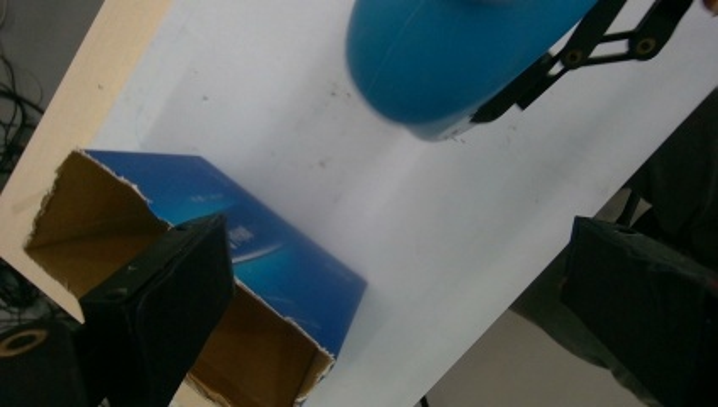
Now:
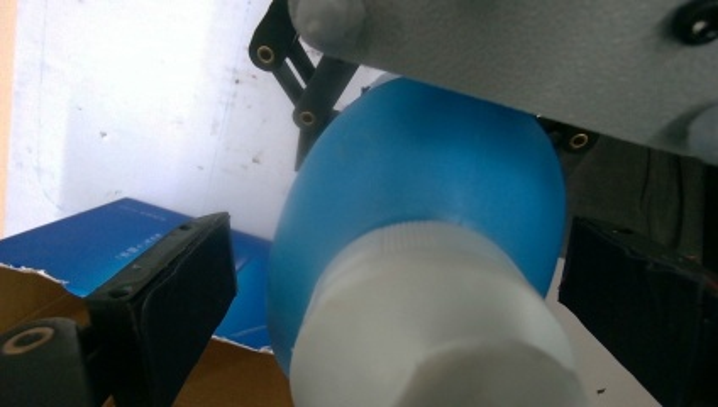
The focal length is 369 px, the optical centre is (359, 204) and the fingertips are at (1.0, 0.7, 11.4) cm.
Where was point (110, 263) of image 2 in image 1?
[185, 202]
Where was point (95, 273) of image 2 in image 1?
[172, 205]
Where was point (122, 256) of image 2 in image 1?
[192, 201]
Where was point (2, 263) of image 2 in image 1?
[108, 168]
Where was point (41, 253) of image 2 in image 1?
[135, 172]
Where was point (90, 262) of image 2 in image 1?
[170, 196]
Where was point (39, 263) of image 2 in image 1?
[134, 180]
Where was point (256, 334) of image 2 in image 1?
[283, 305]
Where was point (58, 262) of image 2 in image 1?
[146, 185]
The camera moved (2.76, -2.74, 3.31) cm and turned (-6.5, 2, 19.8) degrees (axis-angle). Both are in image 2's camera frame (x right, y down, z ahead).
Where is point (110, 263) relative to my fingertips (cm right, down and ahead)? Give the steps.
Same point in image 1: (185, 202)
Lens distortion: small
With the camera's turn undone = (185, 202) rotated by (6.5, -2, -19.8) degrees = (172, 223)
Disparity in x = 172 - 110 = 62 px
Pixels from centre = 172 - 359 = -187 px
Depth = (focal length * move right - pixels from centre * move ahead) / disparity = (369 * 2.76 - (-187) * 3.31) / 62 = (1018.44 - (-618.97)) / 62 = 1637.41 / 62 = 26.4 cm
Right of the camera: about -18.0 cm
Down from the camera: about 4.3 cm
From the fingertips = (right, down, depth) - fingertips = (-18.0, 4.3, 26.4) - (1.0, 0.7, 11.4) = (-19.0, 3.6, 15.0) cm
If I closed now, would that point be between the fingertips? no
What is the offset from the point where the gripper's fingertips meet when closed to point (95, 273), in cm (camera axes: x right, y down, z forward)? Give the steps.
Same point in image 1: (172, 205)
Lens distortion: small
With the camera's turn undone = (172, 205) rotated by (6.5, -2, -19.8) degrees = (161, 230)
Disparity in x = 161 - 95 = 66 px
Pixels from centre = 161 - 359 = -198 px
Depth = (focal length * move right - pixels from centre * move ahead) / disparity = (369 * 2.76 - (-198) * 3.31) / 66 = (1018.44 - (-655.38)) / 66 = 1673.82 / 66 = 25.4 cm
Right of the camera: about -18.4 cm
Down from the camera: about 4.9 cm
From the fingertips = (right, down, depth) - fingertips = (-18.4, 4.9, 25.4) - (1.0, 0.7, 11.4) = (-19.4, 4.2, 14.0) cm
If I closed now, would that point be between the fingertips? no
